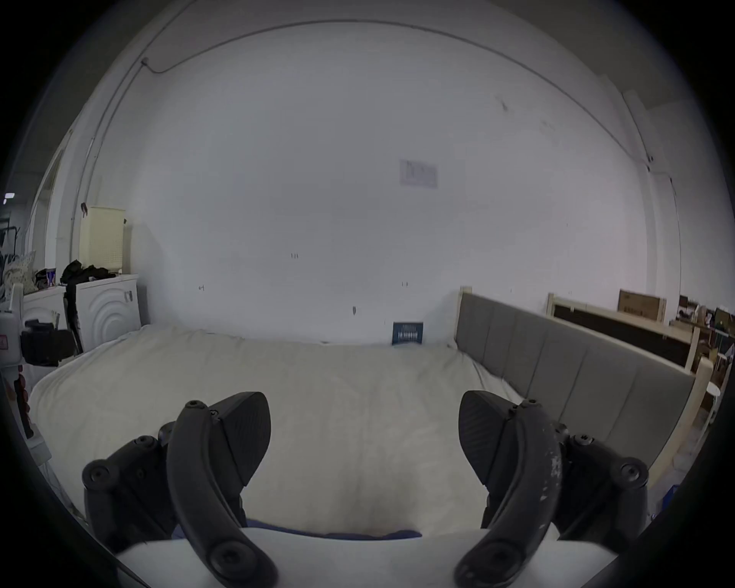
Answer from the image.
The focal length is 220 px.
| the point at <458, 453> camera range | 40 centimeters |
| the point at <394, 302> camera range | 120 centimeters |
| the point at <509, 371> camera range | 63 centimeters |
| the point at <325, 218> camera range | 111 centimeters |
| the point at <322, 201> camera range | 110 centimeters |
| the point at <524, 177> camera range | 113 centimeters |
